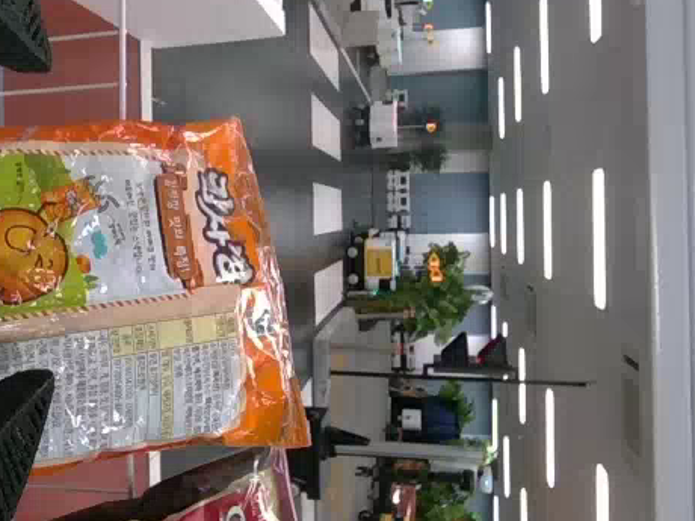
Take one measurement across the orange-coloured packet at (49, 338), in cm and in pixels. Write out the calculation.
True size ≈ 13.4 cm
Edge pixels: (43, 127), (54, 464)
Size in pixels = sqrt((54 - 43)^2 + (464 - 127)^2) = 337 px
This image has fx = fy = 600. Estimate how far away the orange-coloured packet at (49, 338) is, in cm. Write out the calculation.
Depth = focal length * true size / size in pixels = 600 * 13.4 / 337 = 23.9 cm
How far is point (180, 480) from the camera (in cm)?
28.8
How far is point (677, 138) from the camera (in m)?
0.246
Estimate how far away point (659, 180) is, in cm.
24.6
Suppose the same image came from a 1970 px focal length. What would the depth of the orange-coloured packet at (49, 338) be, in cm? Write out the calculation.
Depth = focal length * true size / size in pixels = 1970 * 13.4 / 337 = 78.3 cm
